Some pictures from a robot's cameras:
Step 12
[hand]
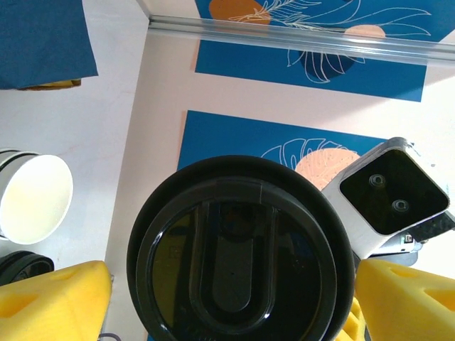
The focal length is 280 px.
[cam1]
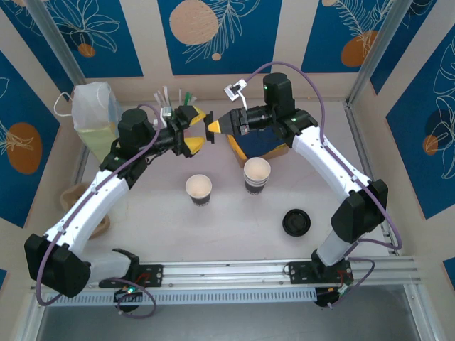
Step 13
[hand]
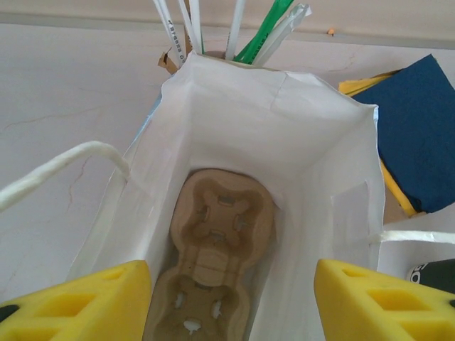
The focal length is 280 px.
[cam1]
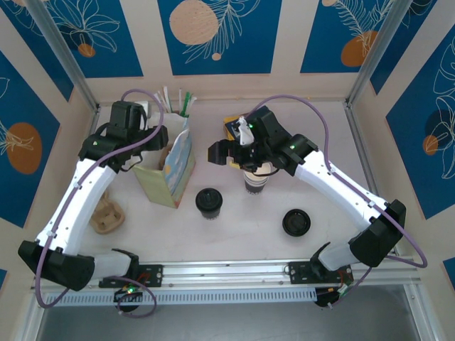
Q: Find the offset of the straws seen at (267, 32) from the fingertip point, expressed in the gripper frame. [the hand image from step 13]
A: right 1.5 in, up 3.0 in and forward 10.0 in
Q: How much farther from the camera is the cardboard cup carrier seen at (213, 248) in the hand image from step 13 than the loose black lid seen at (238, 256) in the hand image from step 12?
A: 8.7 in
